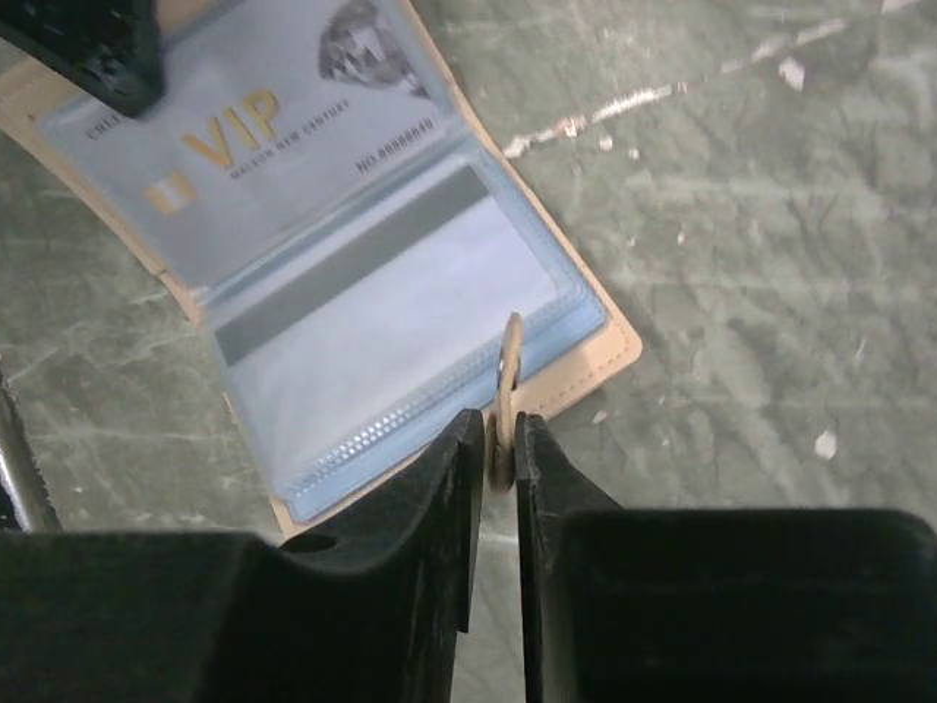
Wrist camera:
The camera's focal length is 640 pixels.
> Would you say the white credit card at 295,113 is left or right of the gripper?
That's left.
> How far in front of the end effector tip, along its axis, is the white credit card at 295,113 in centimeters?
7.6 centimeters in the pointing direction.
